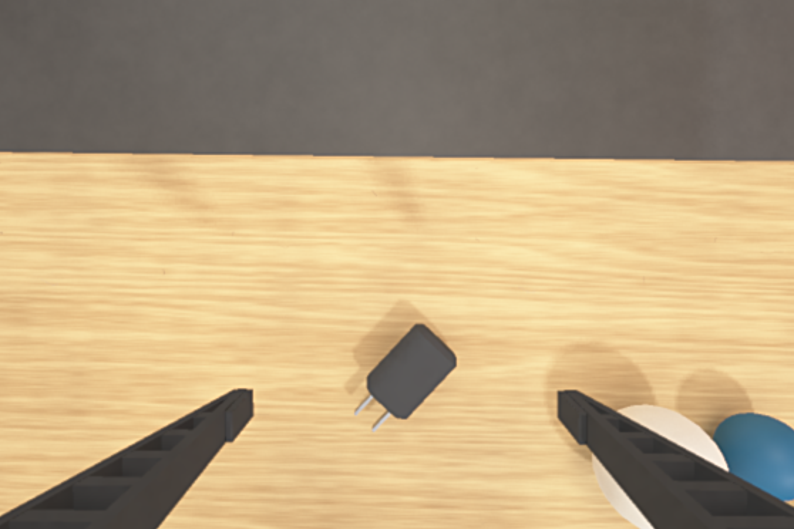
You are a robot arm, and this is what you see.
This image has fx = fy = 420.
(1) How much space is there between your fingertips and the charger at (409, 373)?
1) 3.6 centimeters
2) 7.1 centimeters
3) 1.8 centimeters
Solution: 2
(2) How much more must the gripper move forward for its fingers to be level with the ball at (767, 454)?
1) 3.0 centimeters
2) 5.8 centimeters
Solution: 2
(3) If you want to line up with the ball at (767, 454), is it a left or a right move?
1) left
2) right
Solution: 2
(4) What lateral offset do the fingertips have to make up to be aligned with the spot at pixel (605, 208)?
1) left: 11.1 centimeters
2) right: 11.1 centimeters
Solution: 2
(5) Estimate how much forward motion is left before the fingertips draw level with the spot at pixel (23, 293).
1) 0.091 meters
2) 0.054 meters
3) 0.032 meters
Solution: 1
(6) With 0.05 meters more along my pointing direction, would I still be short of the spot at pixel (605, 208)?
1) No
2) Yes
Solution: 2
